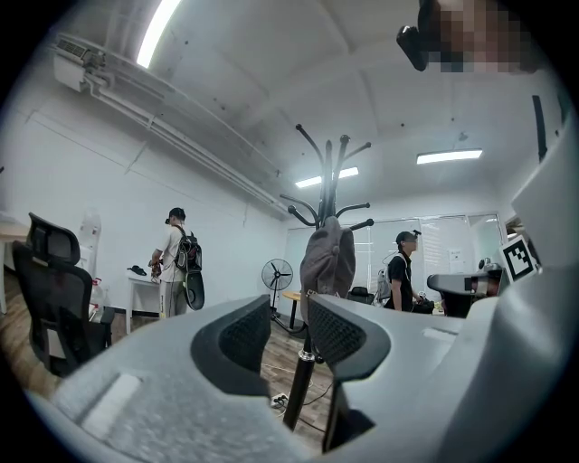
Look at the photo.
Prompt: I wonder if the cap at (327, 257) is further away from the camera than point (301, 140). Return a boolean.
Response: False

Prompt: How far is point (280, 150) to the cap at (327, 257), in feet?
Response: 11.3 feet.

Prompt: how far away is point (209, 252) from the camera in this shot
[feet]
Response: 8.0 feet.

Prompt: Identify whichever of point (317, 115) and point (251, 263) lies farther from the camera.
Response: Point (251, 263).

Prompt: Is point (280, 150) less than 8 feet from the camera? Return a boolean.
Response: False

Prompt: I'd like the distance from the camera to point (400, 152). [feet]
Response: 7.3 feet.

Prompt: Does point (250, 283) sit beyond the 20 feet mark from the camera? Return a boolean.
Response: False

